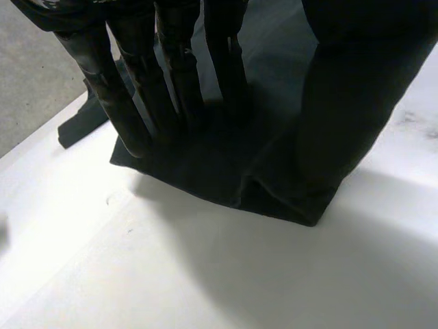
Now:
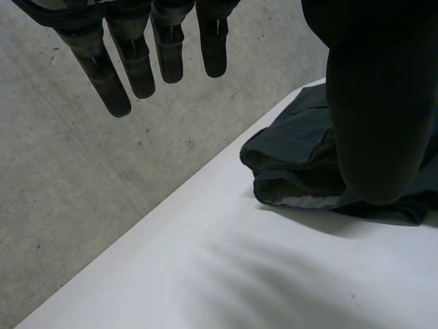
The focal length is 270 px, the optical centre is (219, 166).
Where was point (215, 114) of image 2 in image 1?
out of view
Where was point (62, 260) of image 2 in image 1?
[13, 117]
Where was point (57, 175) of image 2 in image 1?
out of view
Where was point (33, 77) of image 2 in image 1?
out of view
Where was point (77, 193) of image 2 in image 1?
[17, 44]
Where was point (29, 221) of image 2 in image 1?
out of view
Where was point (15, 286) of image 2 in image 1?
out of view
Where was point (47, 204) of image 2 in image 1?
out of view
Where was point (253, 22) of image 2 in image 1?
out of view
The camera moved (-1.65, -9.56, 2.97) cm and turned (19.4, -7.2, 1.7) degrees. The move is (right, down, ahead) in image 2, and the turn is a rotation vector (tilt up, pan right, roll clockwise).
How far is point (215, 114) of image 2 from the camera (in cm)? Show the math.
Same point in image 1: out of view, so can't triangulate
Depth by eye ~ 78.4 cm
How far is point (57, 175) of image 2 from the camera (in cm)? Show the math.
Same point in image 1: out of view, so can't triangulate
Depth by eye ~ 58.4 cm
